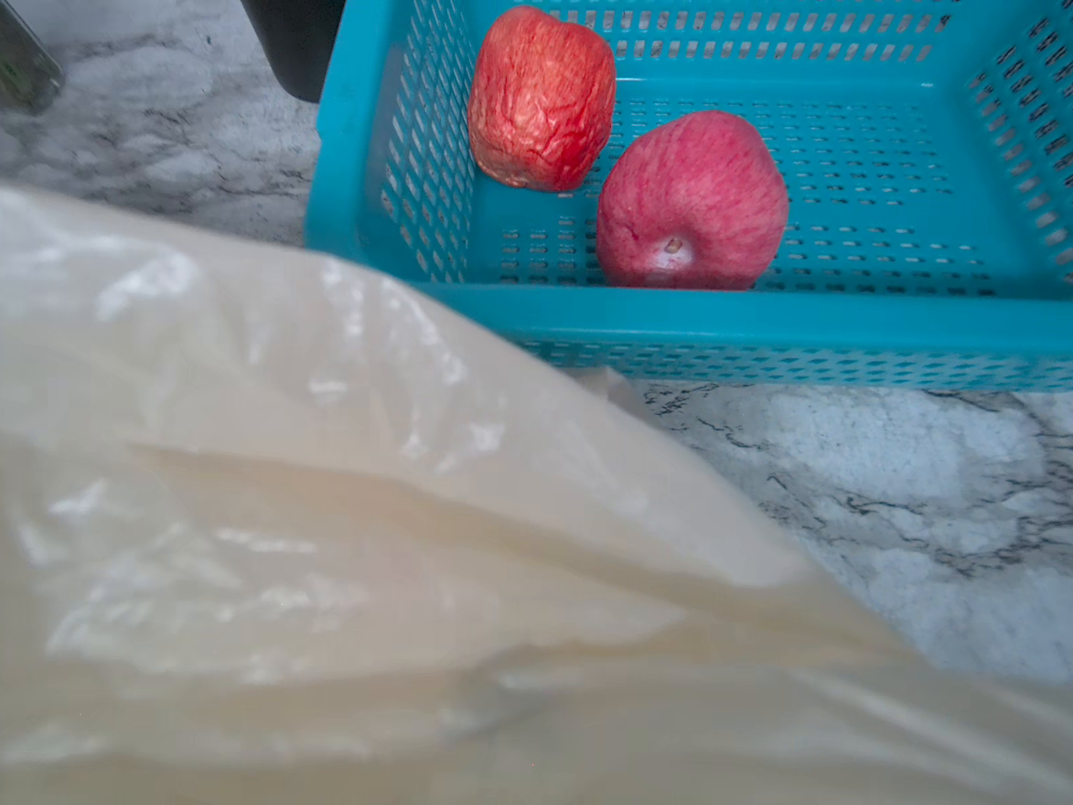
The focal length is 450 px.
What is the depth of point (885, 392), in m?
0.216
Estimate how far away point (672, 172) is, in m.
0.168
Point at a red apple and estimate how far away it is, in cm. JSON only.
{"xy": [540, 110], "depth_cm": 20.3}
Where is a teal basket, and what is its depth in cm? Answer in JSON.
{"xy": [959, 127], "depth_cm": 27.2}
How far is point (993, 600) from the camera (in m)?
0.182
